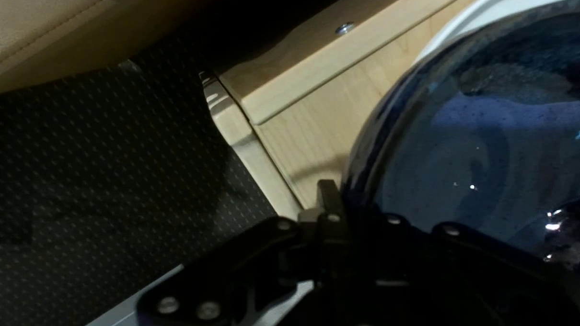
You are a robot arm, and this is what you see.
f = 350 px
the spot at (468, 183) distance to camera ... 208 mm
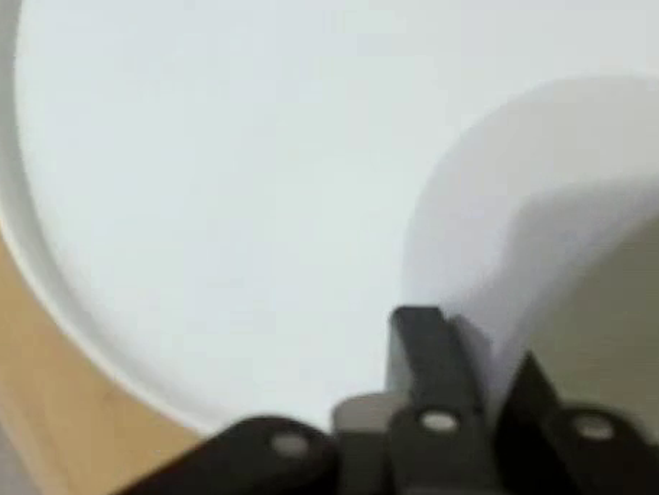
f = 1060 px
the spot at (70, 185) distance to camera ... 311 mm
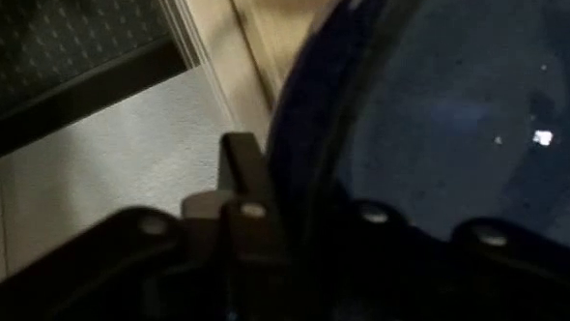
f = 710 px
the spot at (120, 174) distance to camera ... 926 mm
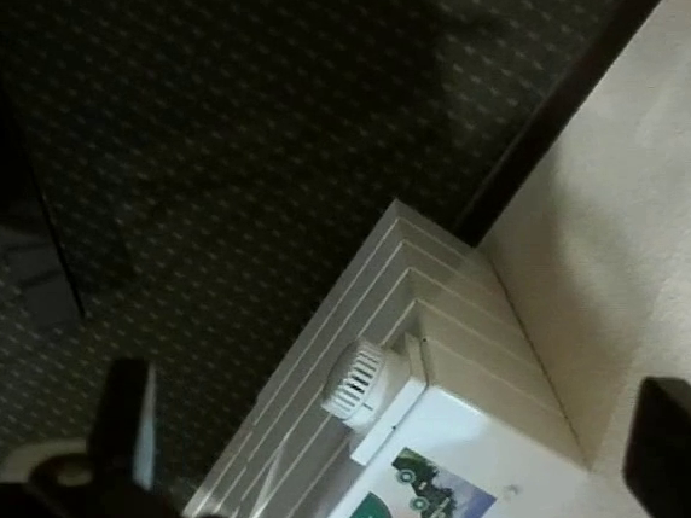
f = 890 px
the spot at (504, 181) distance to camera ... 1182 mm
